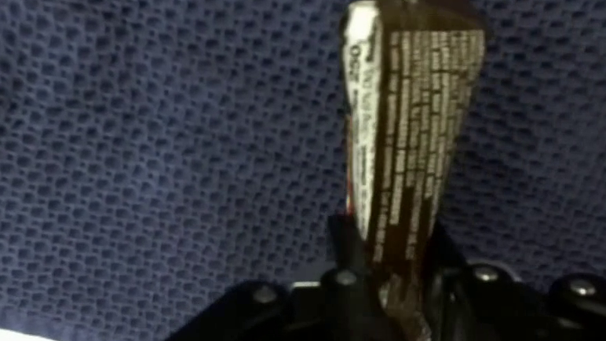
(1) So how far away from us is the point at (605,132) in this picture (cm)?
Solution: 17.1 cm.
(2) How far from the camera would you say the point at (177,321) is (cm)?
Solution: 18.7 cm.
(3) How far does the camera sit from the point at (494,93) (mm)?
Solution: 167 mm.
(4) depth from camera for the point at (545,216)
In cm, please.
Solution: 18.1 cm.
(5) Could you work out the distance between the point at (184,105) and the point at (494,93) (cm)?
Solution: 8.8 cm.
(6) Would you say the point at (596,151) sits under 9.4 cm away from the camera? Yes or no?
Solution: No.
